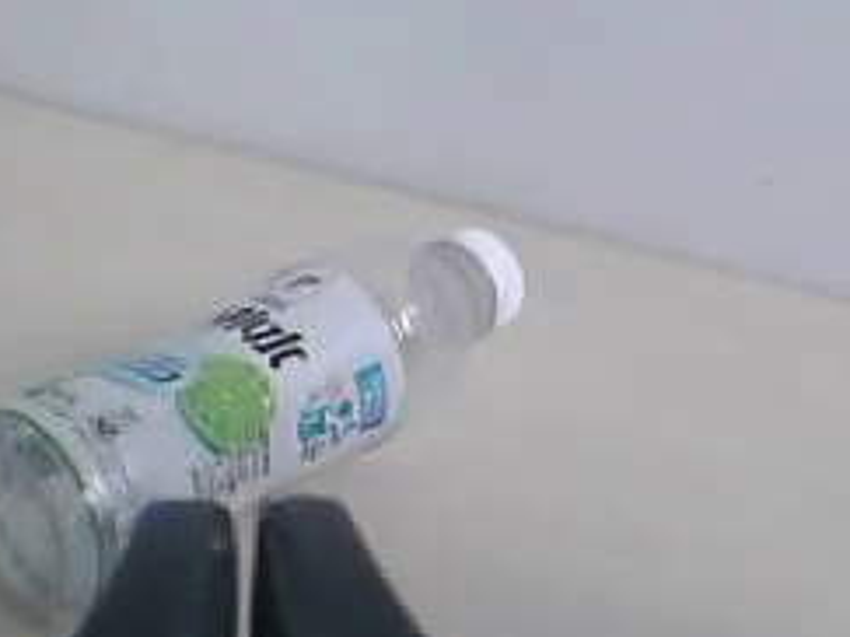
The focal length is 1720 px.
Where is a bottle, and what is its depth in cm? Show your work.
Pixel: (306, 372)
Opposite edges: (205, 326), (293, 481)
Size in pixels = √((293 - 205)² + (481 - 326)²) = 178 px
True size ≈ 5.8 cm
Depth = focal length × true size / size in pixels = 1720 × 5.8 / 178 = 56.0 cm
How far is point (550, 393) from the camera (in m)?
0.659
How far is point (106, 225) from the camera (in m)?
0.771
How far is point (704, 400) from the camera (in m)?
0.660
